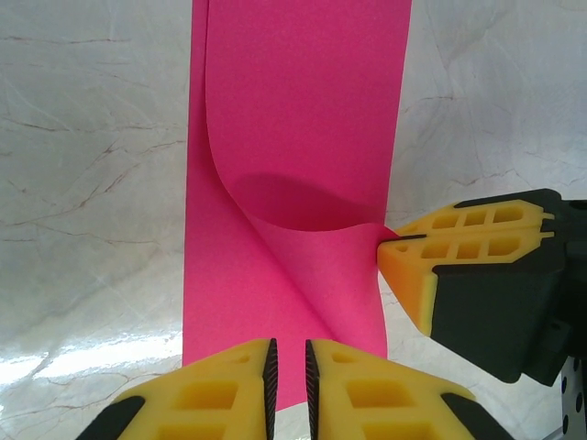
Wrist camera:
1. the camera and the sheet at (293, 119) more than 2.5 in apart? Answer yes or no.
Yes.
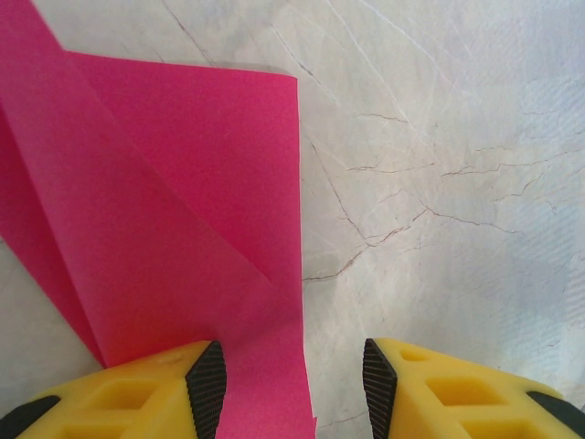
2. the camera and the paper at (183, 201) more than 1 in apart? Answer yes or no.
Yes.
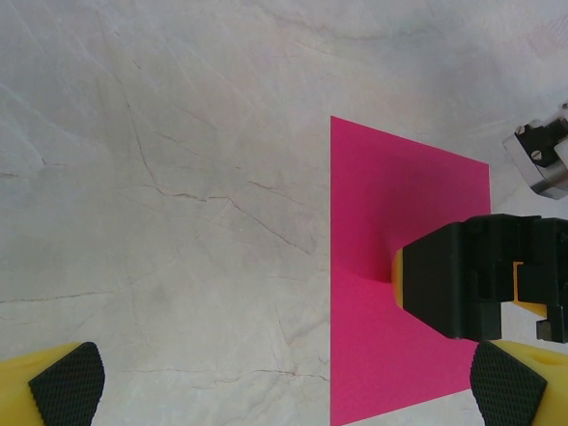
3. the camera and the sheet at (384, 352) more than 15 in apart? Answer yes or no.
No.
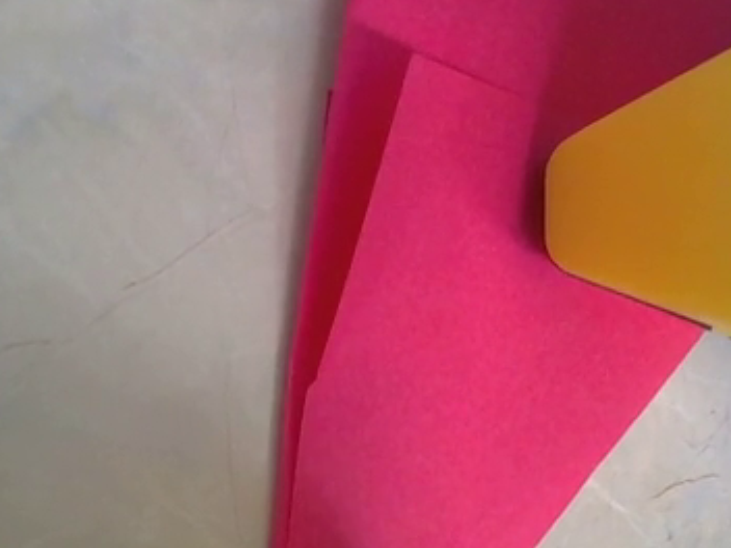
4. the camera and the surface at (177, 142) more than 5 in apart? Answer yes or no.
No.
